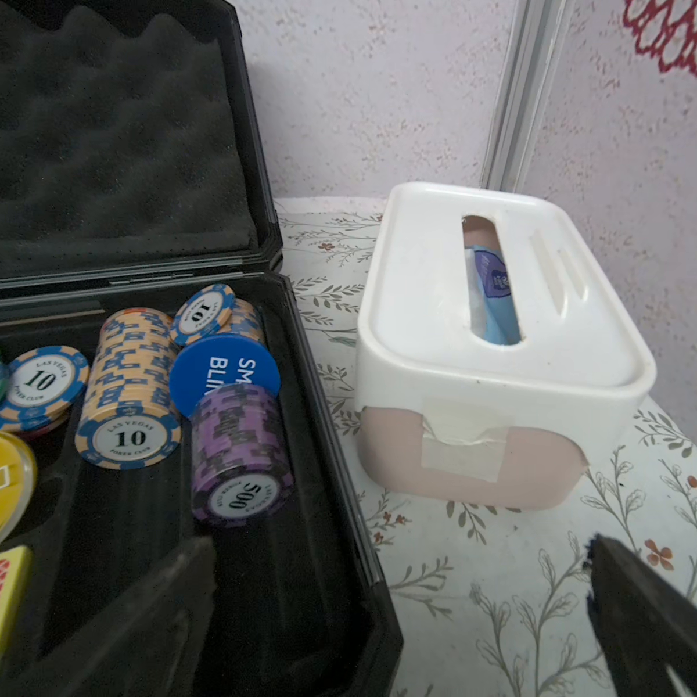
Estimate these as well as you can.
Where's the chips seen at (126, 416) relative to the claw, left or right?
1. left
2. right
1
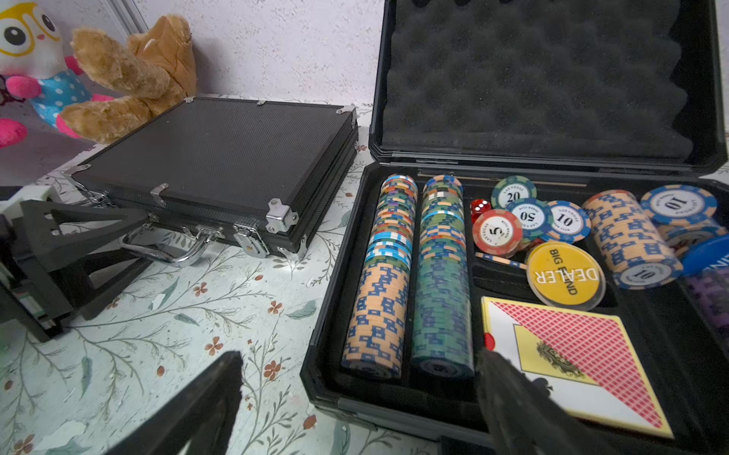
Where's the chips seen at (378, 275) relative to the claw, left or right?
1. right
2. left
1
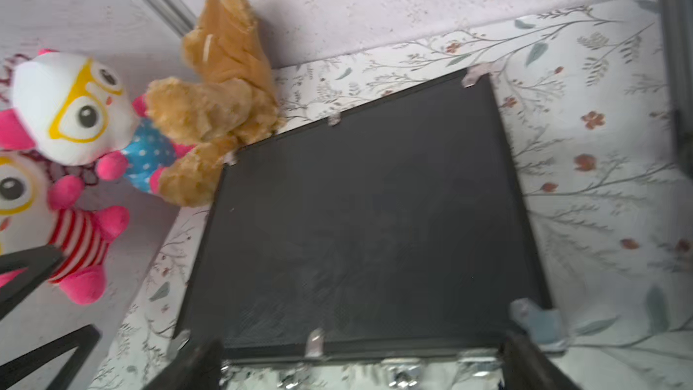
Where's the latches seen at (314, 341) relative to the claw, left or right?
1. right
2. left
2
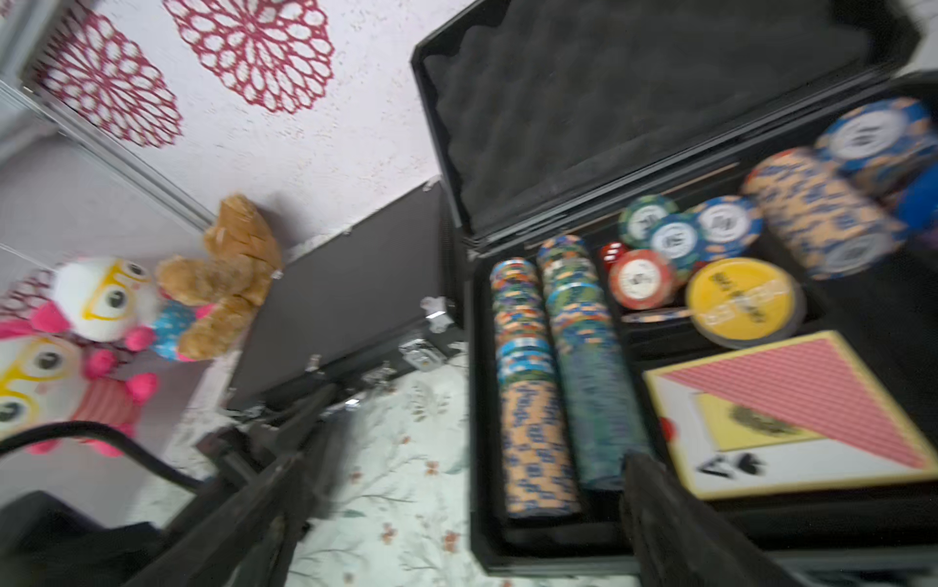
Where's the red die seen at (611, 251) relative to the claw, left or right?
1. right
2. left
1
